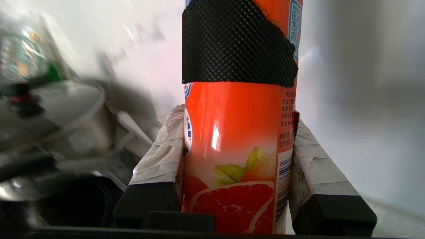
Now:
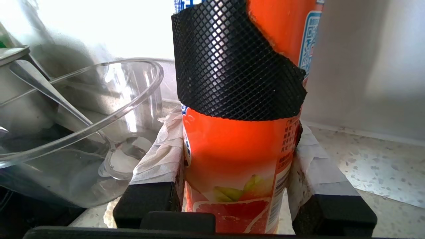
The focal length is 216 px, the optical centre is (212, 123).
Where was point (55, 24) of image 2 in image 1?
[127, 74]
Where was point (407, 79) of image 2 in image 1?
[356, 167]
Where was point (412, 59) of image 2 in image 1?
[358, 160]
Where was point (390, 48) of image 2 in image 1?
[350, 154]
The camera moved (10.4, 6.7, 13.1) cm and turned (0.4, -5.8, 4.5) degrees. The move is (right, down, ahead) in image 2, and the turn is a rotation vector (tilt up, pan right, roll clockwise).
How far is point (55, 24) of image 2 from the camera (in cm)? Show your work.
In image 1: (127, 74)
Lens distortion: small
Without the rotation = (127, 74) rotated by (-0.4, 5.8, -4.5) degrees = (148, 83)
Shift in x = 148 - 55 = 93 px
Pixels from centre = 148 - 212 = -64 px
Depth = (focal length × move right - pixels from centre × move ahead) / shift = (216 × 10.4 - (-64) × 13.1) / 93 = (2246.4 - (-838.4)) / 93 = 3084.8 / 93 = 33.2 cm
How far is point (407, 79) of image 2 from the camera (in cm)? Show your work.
In image 1: (356, 167)
Lens distortion: small
Without the rotation = (356, 167) rotated by (-0.4, 5.8, -4.5) degrees = (394, 159)
Shift in y = 159 - 79 = 80 px
Pixels from centre = 159 - 123 = 36 px
Depth = (focal length × move down - pixels from centre × move ahead) / shift = (216 × 6.7 - 36 × 13.1) / 80 = (1447.2 - 471.6) / 80 = 975.6 / 80 = 12.2 cm
